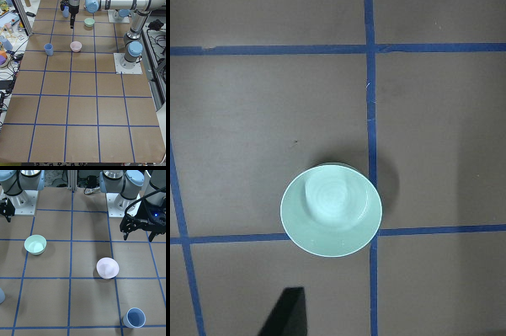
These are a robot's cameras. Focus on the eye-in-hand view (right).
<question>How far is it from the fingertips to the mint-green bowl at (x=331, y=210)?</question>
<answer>36.6 cm.</answer>
